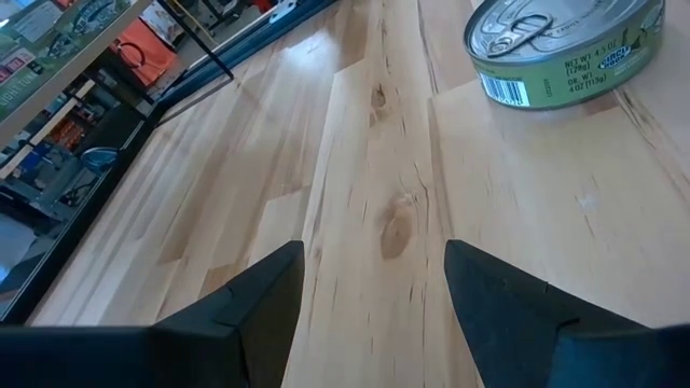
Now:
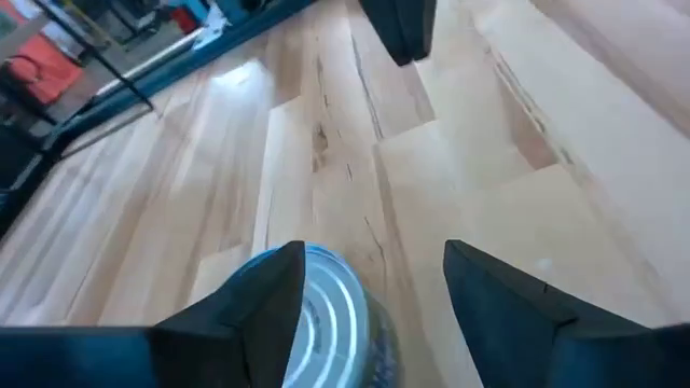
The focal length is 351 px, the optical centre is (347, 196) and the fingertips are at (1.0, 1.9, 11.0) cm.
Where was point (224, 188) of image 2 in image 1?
[290, 142]
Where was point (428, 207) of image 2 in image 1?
[475, 152]
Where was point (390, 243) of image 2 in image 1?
[435, 184]
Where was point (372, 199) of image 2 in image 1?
[422, 147]
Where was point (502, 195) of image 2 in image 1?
[554, 139]
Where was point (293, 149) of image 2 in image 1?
[353, 106]
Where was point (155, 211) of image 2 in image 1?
[231, 165]
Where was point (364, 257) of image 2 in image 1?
[410, 197]
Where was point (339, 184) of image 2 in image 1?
[392, 135]
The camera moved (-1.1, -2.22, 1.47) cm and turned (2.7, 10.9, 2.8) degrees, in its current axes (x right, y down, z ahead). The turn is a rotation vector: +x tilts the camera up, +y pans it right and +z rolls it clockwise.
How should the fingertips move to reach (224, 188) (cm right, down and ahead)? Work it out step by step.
Same point in image 1: (290, 142)
Lens distortion: small
Without the rotation = (290, 142) rotated by (-2.7, -10.9, -2.8) degrees = (217, 161)
Parallax in y = 161 − 188 = -27 px
Pixels from centre = 161 − 196 = -35 px
Depth = (focal length × move down − pixels from centre × move ahead) / parallax = (351 × (-2.22) − (-35) × 1.47) / (-27) = (-779.22 − (-51.45)) / (-27) = -727.77 / (-27) = 27.0 cm
Right of the camera = (x − centre x) × depth / focal length = (224 − 347) × 27.0 / 351 = -9.5 cm
Down from the camera = (y − centre y) × depth / focal length = (188 − 196) × 27.0 / 351 = -0.6 cm
From the fingertips = (right, down, depth) − fingertips = (-9.5, -0.6, 27.0) − (1.0, 1.9, 11.0) = (-10.5, -2.5, 16.0) cm
Would closing now pinch that exact spot? no
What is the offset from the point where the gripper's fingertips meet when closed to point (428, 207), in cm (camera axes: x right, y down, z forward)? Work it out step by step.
Same point in image 1: (475, 152)
Lens distortion: small
Without the rotation = (475, 152) rotated by (-2.7, -10.9, -2.8) degrees = (401, 166)
Parallax in y = 166 − 207 = -41 px
Pixels from centre = 166 − 196 = -30 px
Depth = (focal length × move down − pixels from centre × move ahead) / parallax = (351 × (-2.22) − (-30) × 1.47) / (-41) = (-779.22 − (-44.1)) / (-41) = -735.12 / (-41) = 17.9 cm
Right of the camera = (x − centre x) × depth / focal length = (428 − 347) × 17.9 / 351 = 4.1 cm
Down from the camera = (y − centre y) × depth / focal length = (207 − 196) × 17.9 / 351 = 0.6 cm
From the fingertips = (right, down, depth) − fingertips = (4.1, 0.6, 17.9) − (1.0, 1.9, 11.0) = (3.1, -1.3, 6.9) cm
Would closing now pinch that exact spot? no
